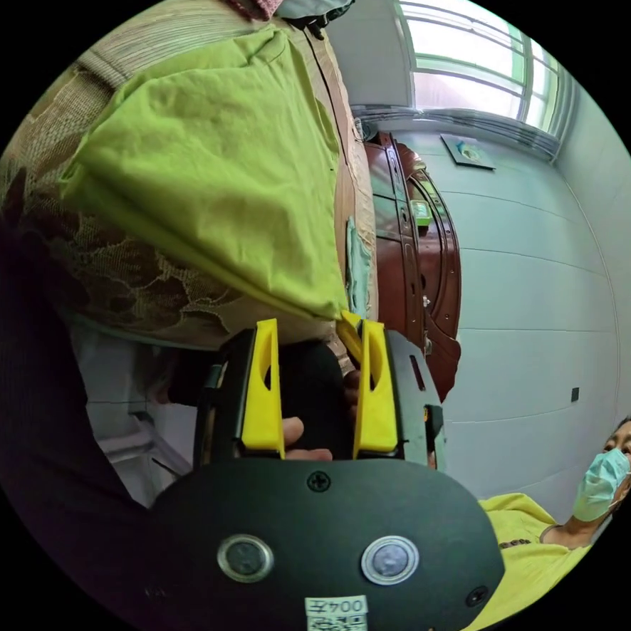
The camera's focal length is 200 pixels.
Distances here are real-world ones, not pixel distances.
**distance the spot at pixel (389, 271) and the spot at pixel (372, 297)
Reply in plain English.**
Estimated: 287 millimetres.

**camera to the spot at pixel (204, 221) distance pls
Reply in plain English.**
I'd estimate 99 millimetres.

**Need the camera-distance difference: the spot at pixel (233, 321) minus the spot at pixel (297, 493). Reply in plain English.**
by 172 millimetres

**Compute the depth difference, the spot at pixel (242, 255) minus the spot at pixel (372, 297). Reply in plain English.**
Depth difference is -910 millimetres.

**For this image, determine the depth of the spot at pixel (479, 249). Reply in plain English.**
About 1351 millimetres.

